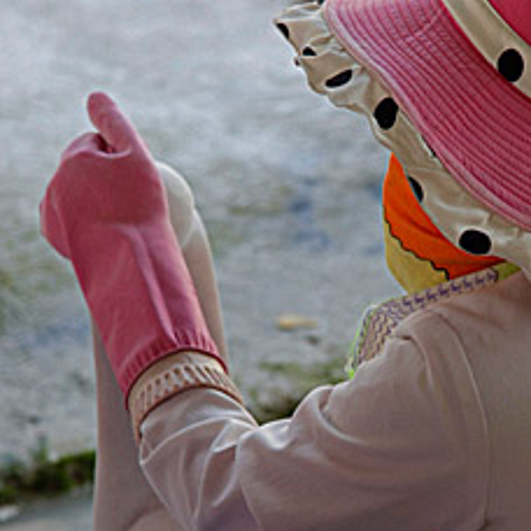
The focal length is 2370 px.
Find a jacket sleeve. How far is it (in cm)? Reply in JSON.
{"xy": [331, 457], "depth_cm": 144.1}
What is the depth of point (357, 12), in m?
1.495
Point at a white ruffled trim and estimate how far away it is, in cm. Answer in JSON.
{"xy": [480, 217], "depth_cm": 140.8}
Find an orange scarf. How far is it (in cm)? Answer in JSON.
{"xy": [420, 241], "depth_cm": 147.8}
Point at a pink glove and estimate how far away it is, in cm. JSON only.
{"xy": [124, 245], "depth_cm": 164.1}
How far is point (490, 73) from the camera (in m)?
1.427
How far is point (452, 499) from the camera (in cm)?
141.9
